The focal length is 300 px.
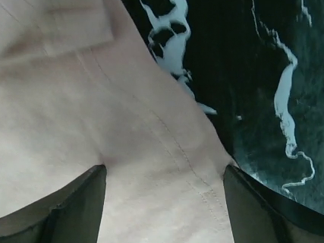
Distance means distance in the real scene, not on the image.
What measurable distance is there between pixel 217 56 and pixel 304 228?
0.071m

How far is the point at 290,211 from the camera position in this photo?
0.284 feet

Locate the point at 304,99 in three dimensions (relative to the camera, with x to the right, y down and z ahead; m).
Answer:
(0.061, -0.009, 0.125)

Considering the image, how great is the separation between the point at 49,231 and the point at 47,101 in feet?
0.221

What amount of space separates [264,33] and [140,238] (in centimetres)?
13.5

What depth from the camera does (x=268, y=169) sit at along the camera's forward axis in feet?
0.485

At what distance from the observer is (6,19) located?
0.111m

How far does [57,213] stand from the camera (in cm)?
8.8

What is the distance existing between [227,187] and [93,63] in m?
0.086

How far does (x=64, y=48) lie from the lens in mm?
119

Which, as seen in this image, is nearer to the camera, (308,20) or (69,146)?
(308,20)

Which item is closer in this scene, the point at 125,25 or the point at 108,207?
the point at 125,25

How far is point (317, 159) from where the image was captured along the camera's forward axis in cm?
14.2

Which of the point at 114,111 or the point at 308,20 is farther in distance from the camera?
the point at 114,111

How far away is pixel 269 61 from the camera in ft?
0.384

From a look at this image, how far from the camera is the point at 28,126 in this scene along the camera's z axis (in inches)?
5.46

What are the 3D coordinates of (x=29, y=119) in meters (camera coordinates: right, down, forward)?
(-0.061, -0.001, 0.137)

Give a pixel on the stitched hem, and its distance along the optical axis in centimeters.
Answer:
(187,162), 14.7 centimeters
